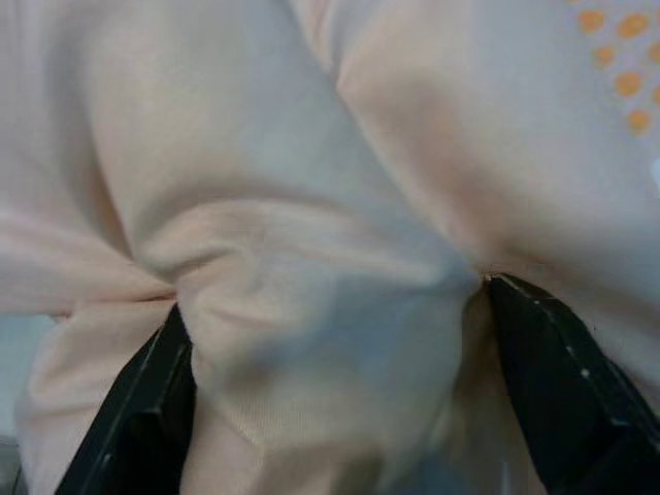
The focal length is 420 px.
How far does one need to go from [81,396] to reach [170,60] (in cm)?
7.4

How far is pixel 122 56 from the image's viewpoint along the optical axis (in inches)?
2.74

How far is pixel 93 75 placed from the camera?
0.072 metres

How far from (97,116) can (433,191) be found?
0.067m

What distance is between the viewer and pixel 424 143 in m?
0.088

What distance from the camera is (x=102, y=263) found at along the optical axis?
0.095 m

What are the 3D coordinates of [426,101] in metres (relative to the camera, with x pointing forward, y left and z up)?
(0.084, -0.018, 0.029)

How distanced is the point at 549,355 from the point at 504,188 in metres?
0.033

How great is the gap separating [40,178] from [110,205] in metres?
0.016

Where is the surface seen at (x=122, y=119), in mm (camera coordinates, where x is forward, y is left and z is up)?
(71, 36, 22)

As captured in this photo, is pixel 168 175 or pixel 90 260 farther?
pixel 90 260

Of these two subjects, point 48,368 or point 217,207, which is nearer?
point 217,207

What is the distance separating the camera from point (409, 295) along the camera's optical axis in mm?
78

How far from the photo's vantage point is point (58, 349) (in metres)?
0.094

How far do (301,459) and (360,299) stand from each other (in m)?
0.028

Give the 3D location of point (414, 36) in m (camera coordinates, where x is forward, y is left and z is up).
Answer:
(0.083, -0.016, 0.041)

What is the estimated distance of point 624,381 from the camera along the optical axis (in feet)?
0.231

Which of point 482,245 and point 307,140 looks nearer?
point 307,140

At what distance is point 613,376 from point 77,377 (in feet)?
0.349

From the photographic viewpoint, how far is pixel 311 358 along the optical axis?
0.070 meters

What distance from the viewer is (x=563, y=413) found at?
0.075m
